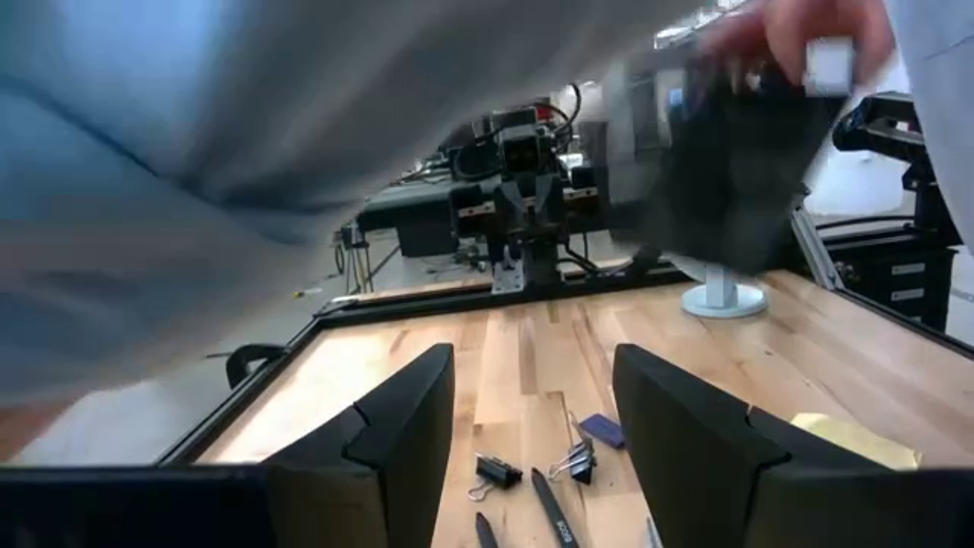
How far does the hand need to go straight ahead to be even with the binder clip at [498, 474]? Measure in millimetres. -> 213 millimetres
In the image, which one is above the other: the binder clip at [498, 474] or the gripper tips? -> the gripper tips
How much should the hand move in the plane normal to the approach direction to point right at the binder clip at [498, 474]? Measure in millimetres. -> 5 millimetres to the left, 220 millimetres down
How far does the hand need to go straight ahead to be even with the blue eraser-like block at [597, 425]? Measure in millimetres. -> 266 millimetres
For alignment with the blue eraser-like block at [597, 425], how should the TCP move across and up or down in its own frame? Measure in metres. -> 0.082 metres to the right, 0.213 metres down
